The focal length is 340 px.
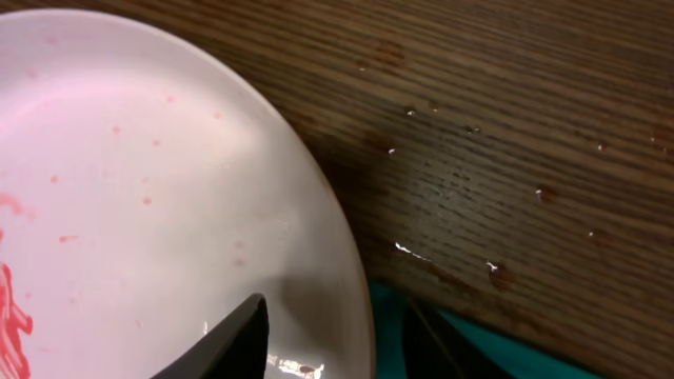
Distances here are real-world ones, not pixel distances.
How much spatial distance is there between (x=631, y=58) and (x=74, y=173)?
0.20m

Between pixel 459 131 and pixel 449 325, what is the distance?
0.07 metres

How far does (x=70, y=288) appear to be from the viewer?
0.12m

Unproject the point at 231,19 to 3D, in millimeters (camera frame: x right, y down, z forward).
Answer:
(-40, -66, 134)

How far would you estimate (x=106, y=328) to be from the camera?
11.6 centimetres

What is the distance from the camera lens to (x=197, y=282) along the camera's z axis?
0.370ft

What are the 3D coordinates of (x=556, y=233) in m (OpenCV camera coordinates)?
(0.075, 0.015, 0.114)

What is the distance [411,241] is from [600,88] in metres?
0.08

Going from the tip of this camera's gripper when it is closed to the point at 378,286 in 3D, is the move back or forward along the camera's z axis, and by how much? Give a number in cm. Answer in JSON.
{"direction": "forward", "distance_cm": 2.3}

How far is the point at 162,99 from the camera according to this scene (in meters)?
0.10

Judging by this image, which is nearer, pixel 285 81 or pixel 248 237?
pixel 248 237

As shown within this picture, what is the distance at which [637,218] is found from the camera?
112 millimetres

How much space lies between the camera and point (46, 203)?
119 millimetres

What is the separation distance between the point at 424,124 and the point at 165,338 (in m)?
0.12

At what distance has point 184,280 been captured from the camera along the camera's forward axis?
114 mm

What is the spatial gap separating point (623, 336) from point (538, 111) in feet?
0.26

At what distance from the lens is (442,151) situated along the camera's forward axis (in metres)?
0.12

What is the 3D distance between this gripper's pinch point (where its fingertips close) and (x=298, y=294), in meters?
0.01

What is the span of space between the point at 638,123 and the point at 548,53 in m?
0.04

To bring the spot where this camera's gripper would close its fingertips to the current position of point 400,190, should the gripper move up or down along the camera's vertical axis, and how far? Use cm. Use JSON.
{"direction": "up", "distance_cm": 3.4}

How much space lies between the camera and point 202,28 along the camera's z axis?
0.14m

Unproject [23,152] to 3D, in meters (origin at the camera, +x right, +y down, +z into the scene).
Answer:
(-0.106, -0.012, 0.115)

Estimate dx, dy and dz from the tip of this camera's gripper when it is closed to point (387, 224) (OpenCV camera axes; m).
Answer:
(0.019, -0.022, 0.025)
